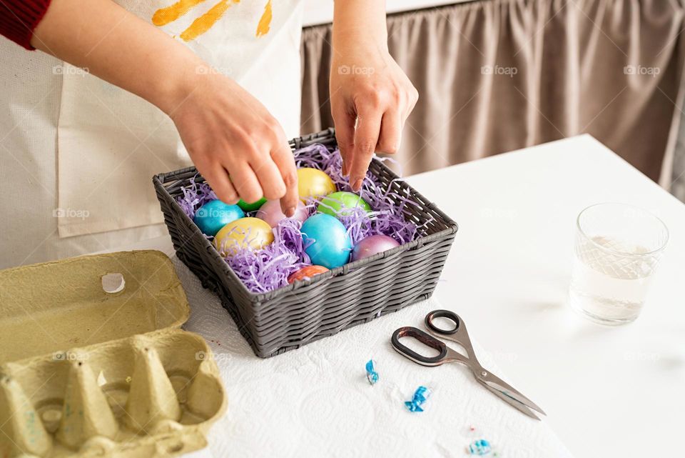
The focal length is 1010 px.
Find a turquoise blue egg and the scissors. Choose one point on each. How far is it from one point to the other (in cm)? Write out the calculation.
Turquoise blue egg: pixel (326, 241), depth ≈ 91.7 cm
Scissors: pixel (459, 357), depth ≈ 88.6 cm
Gap across the image ≈ 15.6 cm
Depth gap = 91.7 - 88.6 = 3.1 cm
Straight-line distance = sqrt(gap across the image^2 + depth gap^2) = sqrt(15.6^2 + 3.1^2) = 15.9 cm
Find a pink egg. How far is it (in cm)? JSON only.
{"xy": [278, 215], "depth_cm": 96.0}
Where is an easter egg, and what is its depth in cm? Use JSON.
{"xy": [243, 235], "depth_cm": 90.9}
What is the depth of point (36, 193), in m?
1.064
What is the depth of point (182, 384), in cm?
83.3
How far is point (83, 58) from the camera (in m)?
0.853
